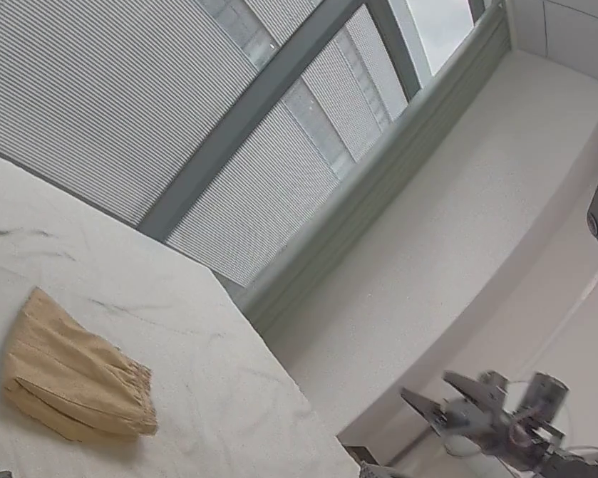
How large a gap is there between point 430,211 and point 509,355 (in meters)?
1.193

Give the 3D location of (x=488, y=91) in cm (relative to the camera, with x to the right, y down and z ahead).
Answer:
(133.1, -100.4, 248.6)

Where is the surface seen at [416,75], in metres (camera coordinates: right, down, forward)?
(0.772, -1.020, 2.324)

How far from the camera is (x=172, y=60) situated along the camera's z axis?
136.4cm

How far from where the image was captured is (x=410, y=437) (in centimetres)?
240.9

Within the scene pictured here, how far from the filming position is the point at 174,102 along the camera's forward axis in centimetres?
146.4

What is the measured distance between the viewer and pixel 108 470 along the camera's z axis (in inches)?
15.05

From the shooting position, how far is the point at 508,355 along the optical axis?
2.509m

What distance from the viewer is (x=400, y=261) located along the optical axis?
89.52 inches

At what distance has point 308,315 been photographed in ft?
7.612

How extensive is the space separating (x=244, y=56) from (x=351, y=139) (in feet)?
2.640

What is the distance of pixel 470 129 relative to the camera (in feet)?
7.974

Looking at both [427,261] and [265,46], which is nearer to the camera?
[265,46]

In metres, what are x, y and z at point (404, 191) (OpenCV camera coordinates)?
(0.673, -0.304, 2.426)

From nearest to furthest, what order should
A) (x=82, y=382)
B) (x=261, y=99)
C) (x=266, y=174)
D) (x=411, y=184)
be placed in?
(x=82, y=382) < (x=261, y=99) < (x=266, y=174) < (x=411, y=184)

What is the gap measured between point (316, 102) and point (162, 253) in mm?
1064

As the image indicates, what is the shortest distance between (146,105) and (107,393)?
1.263m

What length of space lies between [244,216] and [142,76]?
85.2 cm

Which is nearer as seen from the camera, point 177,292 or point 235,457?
point 235,457

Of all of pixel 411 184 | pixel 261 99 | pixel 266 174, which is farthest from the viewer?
pixel 411 184

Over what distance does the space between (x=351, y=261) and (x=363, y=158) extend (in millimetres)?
626

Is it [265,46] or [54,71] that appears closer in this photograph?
[54,71]

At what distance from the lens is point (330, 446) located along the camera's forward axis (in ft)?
3.625
